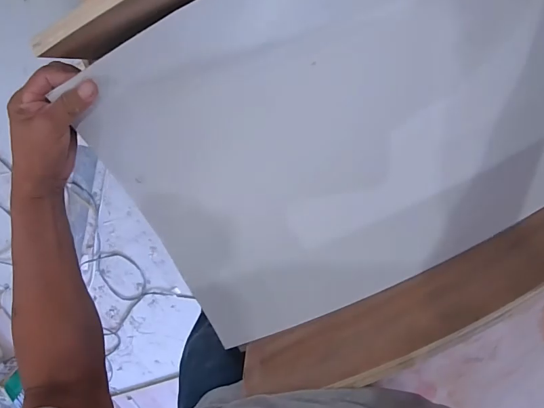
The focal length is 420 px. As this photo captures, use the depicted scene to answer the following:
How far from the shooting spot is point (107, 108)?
38.6cm

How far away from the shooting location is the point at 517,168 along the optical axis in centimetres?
46.5

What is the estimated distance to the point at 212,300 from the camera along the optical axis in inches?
20.19

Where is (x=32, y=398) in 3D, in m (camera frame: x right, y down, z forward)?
(-0.229, 0.198, 0.329)

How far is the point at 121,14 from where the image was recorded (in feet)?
0.991

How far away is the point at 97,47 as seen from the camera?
1.092ft

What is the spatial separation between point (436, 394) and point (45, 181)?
25.26 inches

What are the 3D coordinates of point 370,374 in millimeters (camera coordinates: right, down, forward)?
(101, 171, 385)

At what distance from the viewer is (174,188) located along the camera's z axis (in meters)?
0.466

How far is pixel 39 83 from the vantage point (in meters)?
0.328

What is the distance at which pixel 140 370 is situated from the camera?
1.511 metres

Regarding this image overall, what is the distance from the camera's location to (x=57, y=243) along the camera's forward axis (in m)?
0.361

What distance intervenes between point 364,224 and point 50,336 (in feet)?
1.191

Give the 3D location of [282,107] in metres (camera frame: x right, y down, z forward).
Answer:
(0.012, -0.103, 0.439)

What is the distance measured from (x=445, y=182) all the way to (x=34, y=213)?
17.69 inches

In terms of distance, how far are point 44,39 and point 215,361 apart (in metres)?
0.540
